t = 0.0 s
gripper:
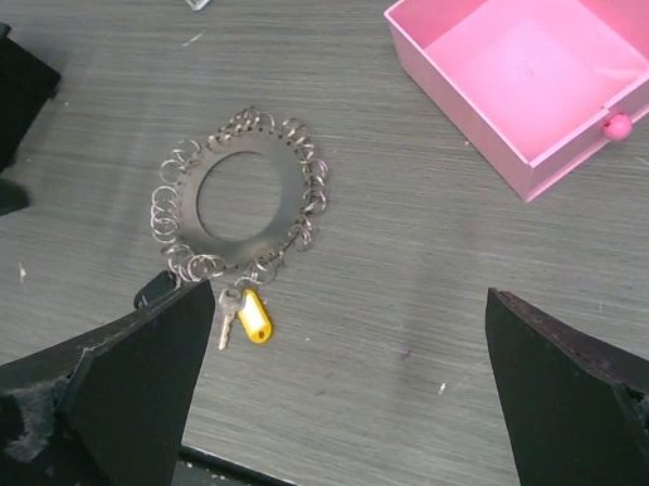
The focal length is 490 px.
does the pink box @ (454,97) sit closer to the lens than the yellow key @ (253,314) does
Yes.
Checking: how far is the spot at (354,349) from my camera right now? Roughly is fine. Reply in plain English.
It's roughly 38 centimetres from the lens.
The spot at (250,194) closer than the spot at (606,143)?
No.
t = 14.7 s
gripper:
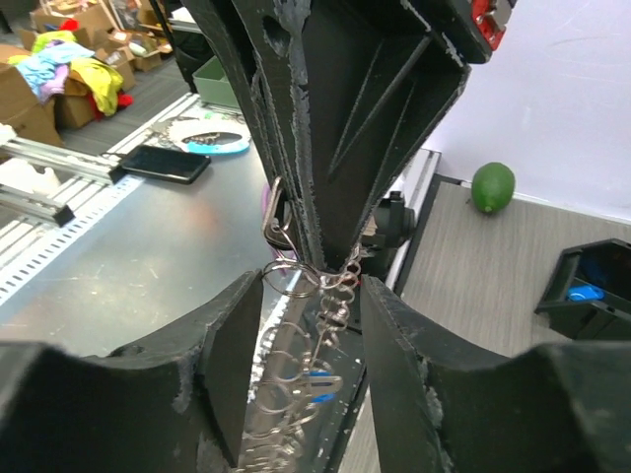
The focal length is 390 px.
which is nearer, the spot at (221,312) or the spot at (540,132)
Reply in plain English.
Should be the spot at (221,312).
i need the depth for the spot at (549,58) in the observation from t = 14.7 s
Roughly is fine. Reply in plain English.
It's 54 centimetres away.
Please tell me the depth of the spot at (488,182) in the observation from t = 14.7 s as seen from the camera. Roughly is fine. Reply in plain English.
That's 58 centimetres.
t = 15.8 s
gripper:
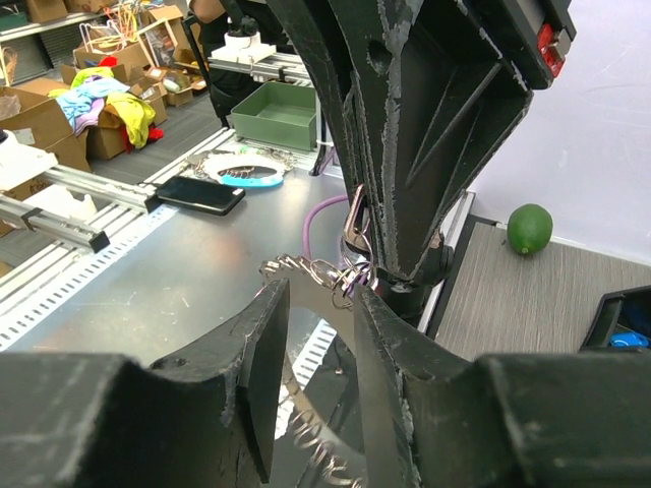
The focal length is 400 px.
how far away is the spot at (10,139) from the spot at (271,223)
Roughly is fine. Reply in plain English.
53 centimetres or so.
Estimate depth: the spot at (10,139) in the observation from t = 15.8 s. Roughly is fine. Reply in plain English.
Around 75 centimetres.
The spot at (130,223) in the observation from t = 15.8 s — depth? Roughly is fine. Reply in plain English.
About 68 centimetres.
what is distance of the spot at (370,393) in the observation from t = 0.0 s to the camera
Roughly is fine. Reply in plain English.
Somewhere near 37 centimetres.
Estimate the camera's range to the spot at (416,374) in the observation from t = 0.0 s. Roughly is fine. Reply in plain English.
36 centimetres or so.
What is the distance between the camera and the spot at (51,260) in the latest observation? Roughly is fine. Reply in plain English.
61 centimetres from the camera.
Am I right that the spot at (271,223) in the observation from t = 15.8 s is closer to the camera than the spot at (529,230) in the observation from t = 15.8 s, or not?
No.
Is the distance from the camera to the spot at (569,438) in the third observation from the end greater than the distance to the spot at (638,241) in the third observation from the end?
No.
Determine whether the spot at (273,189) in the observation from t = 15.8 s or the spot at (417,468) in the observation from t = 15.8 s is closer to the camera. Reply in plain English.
The closer one is the spot at (417,468) in the observation from t = 15.8 s.
